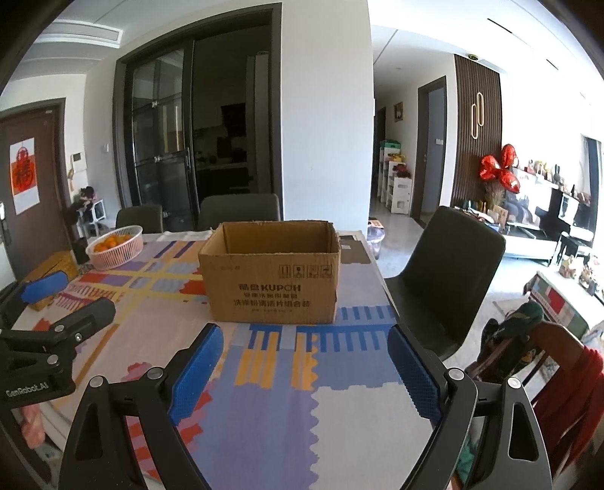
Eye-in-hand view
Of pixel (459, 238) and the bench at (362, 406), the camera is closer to the bench at (362, 406).
